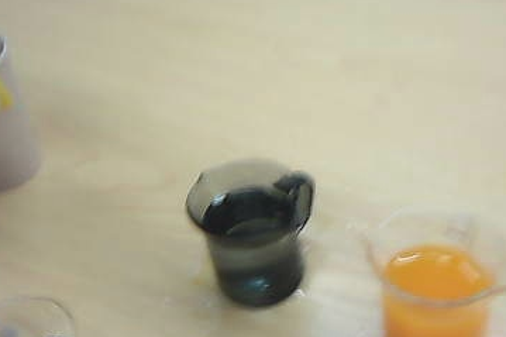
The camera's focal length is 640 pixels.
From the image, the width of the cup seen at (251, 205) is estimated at 53 millimeters.
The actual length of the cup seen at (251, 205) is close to 82 millimeters.
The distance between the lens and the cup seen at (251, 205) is 361 millimeters.
